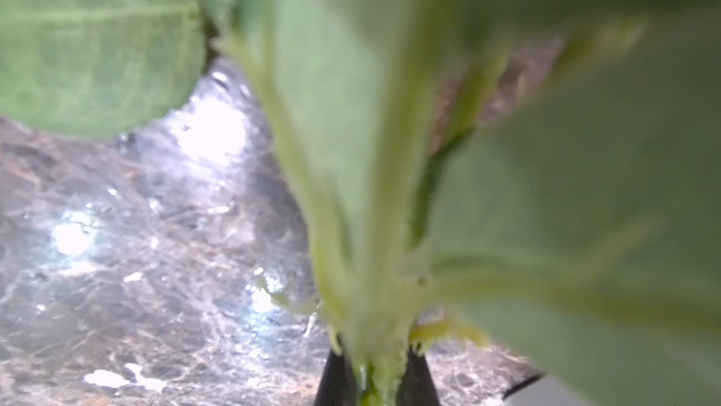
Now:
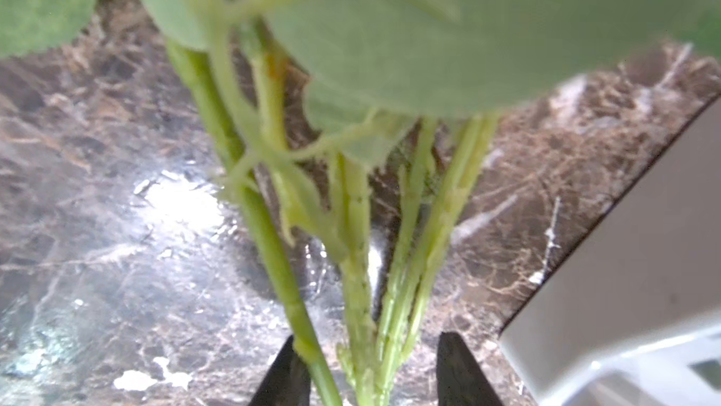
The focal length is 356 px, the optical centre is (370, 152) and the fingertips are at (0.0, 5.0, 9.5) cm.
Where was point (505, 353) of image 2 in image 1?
out of view
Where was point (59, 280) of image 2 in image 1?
[16, 285]
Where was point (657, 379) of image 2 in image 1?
out of view
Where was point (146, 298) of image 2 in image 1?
[114, 313]
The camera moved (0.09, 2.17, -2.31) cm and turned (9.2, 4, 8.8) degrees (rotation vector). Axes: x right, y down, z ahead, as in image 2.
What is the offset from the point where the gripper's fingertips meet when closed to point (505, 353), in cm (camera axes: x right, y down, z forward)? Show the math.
Match in image 1: out of view, so can't triangulate
Estimated depth ≈ 12.3 cm
Right of the camera ≈ 4.7 cm
Down from the camera ≈ 6.5 cm
From the fingertips = (right, down, depth) - fingertips = (4.7, 6.5, 12.3) - (0.0, 5.0, 9.5) = (4.7, 1.5, 2.8) cm
Between the fingers? no
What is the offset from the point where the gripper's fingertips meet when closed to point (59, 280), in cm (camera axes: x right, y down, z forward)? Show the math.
Match in image 1: (16, 285)
Lens distortion: small
Without the rotation = (16, 285) rotated by (-9.2, -4, -8.8) degrees = (-42, 436)
Shift in y = 436 - 280 = 156 px
Pixels from centre = 436 - 152 = 284 px
Depth = (focal length * move down - pixels from centre * move ahead) / shift = (356 * 2.17 - 284 * (-2.31)) / 156 = (772.52 - (-656.04)) / 156 = 1428.56 / 156 = 9.2 cm
Right of the camera ≈ -8.1 cm
Down from the camera ≈ 3.1 cm
From the fingertips = (right, down, depth) - fingertips = (-8.1, 3.1, 9.2) - (0.0, 5.0, 9.5) = (-8.1, -1.9, -0.3) cm
Between the fingers? no
